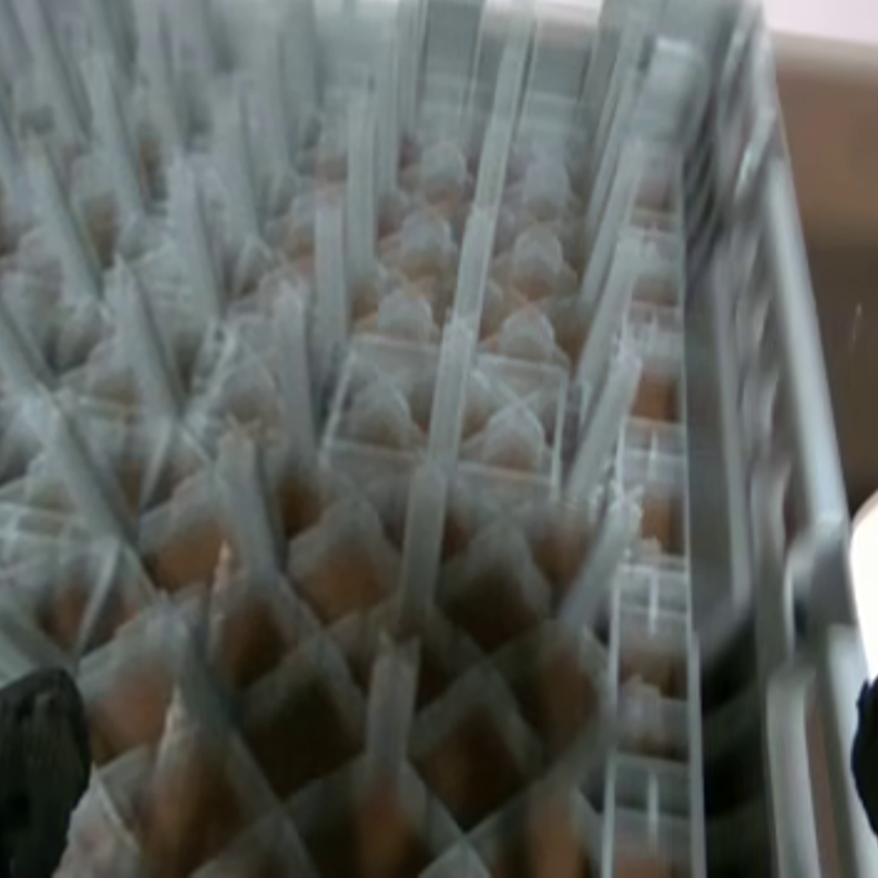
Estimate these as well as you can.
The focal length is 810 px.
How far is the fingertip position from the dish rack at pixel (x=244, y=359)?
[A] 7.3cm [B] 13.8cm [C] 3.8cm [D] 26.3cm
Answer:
[D] 26.3cm
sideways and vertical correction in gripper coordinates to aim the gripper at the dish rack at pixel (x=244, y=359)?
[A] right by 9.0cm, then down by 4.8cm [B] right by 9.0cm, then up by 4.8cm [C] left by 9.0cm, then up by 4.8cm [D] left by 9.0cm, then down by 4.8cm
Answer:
[D] left by 9.0cm, then down by 4.8cm
